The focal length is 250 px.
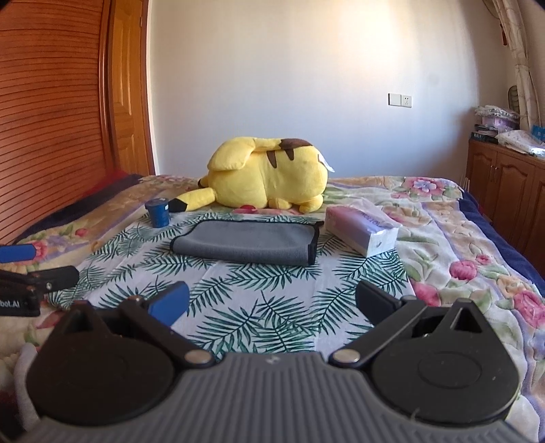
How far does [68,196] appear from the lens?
2.235ft

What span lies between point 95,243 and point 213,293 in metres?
0.42

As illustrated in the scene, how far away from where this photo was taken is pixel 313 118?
1.53m

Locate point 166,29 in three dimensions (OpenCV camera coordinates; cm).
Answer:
(-84.0, -152.4, 139.6)

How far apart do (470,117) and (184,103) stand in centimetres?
207.4

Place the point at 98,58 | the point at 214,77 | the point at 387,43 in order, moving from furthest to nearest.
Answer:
the point at 214,77 → the point at 387,43 → the point at 98,58

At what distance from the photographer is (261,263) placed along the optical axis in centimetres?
44.5

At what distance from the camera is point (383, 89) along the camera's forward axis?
4.414ft

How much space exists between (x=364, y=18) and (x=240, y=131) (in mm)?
1195

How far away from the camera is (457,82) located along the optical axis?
1166mm

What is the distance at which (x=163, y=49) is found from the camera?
1.48 m

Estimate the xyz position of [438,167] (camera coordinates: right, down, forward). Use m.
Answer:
(1.139, -0.394, 1.445)

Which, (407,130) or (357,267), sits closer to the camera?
(357,267)

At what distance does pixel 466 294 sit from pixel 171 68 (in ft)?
6.88

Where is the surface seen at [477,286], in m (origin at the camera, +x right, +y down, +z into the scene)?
(0.384, 0.118, 0.352)

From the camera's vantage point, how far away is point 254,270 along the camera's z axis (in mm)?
428

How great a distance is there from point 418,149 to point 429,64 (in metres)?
0.61

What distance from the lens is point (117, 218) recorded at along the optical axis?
655mm

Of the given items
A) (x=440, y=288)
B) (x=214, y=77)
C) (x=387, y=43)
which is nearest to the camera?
(x=440, y=288)

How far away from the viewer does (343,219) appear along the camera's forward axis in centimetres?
49.8

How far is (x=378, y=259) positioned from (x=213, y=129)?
158.8 centimetres

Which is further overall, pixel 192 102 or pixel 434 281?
pixel 192 102
